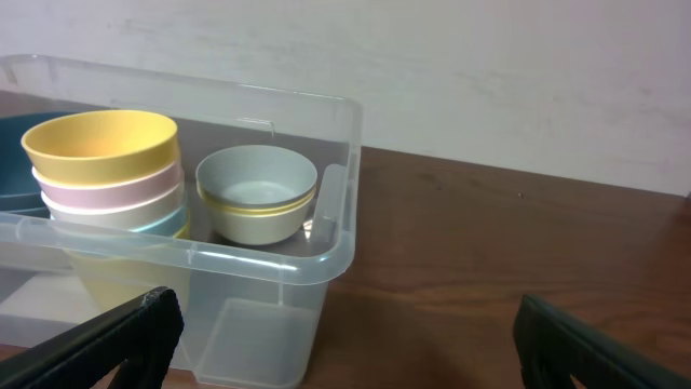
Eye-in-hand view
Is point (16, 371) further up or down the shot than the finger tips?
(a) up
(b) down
(b) down
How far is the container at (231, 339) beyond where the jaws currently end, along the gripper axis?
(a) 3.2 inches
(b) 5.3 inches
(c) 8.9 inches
(a) 3.2 inches
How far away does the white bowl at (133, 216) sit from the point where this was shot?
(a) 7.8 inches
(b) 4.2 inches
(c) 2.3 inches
(a) 7.8 inches
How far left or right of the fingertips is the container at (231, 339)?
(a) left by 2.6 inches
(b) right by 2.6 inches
(a) left by 2.6 inches
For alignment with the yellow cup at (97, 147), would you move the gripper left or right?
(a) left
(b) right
(a) left
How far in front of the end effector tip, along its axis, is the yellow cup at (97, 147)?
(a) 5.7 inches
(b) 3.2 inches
(a) 5.7 inches
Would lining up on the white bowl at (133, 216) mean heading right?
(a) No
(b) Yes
(a) No
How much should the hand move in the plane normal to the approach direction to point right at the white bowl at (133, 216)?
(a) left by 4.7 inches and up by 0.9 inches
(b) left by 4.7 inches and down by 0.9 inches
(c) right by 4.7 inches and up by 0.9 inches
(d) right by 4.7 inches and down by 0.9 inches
(b) left by 4.7 inches and down by 0.9 inches
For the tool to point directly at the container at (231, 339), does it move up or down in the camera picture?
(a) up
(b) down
(b) down
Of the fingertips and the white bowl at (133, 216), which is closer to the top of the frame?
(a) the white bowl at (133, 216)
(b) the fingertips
(a) the white bowl at (133, 216)
